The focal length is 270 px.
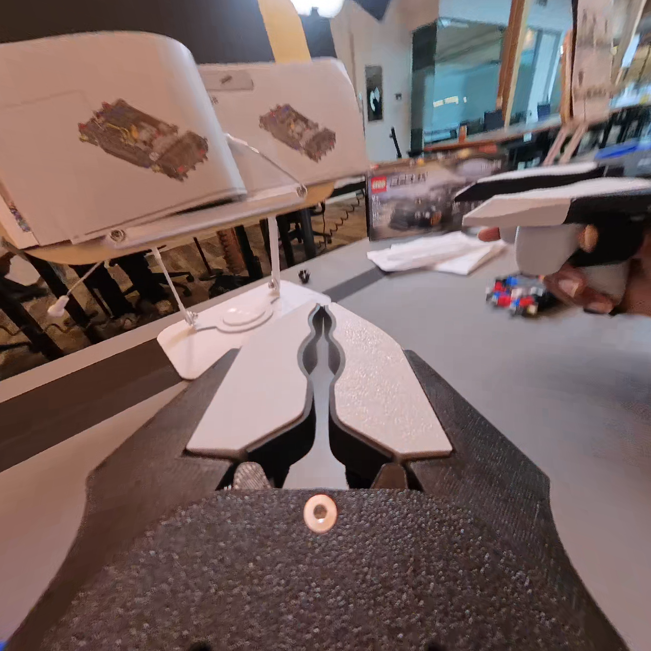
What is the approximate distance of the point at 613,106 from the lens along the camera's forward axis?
14.614ft

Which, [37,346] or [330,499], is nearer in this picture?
[330,499]

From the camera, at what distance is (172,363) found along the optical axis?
0.339 m

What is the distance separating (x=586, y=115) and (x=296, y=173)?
1061 millimetres

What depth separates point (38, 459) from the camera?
0.247 meters

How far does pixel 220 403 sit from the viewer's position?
7.4 centimetres

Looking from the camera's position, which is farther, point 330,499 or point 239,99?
point 239,99

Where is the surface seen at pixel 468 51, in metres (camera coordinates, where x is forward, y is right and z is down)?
(4.817, 2.514, -4.841)

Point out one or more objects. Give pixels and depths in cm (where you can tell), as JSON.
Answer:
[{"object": "part-built lego car", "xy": [517, 296], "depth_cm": 31.8}, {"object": "open instruction booklet", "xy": [116, 141], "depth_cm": 22.2}, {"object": "grey table", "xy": [458, 387]}]

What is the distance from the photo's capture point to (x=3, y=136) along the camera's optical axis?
0.660ft

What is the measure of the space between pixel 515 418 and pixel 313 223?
410.8cm

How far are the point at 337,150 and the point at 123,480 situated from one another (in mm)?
386

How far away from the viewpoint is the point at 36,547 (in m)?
0.184

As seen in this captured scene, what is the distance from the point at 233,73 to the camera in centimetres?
28.2

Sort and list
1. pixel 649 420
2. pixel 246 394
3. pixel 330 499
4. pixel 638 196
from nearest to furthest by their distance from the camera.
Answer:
pixel 330 499 < pixel 246 394 < pixel 638 196 < pixel 649 420

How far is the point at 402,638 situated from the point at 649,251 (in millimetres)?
243

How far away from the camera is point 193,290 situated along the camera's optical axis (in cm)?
247.0

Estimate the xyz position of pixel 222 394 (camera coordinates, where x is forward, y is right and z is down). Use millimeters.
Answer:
(77, -29, 19)
